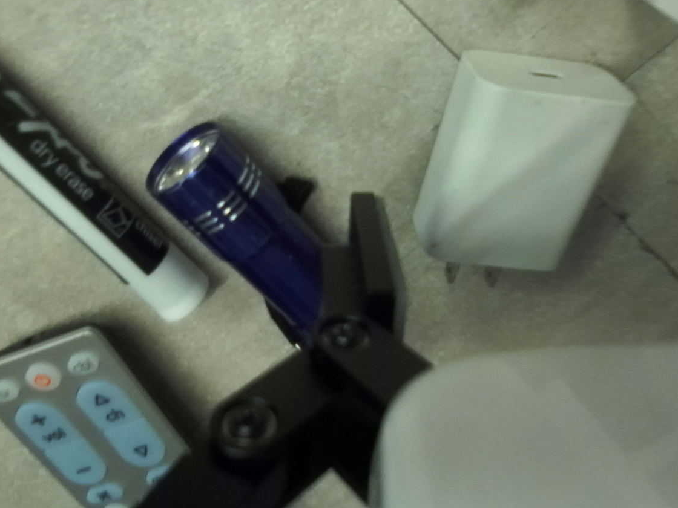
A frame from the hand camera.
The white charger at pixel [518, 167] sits 15.8 cm from the camera.
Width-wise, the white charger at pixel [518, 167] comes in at 4.1 cm.
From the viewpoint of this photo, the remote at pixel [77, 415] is 21.0 cm away.
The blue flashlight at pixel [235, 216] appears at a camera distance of 16.4 cm.
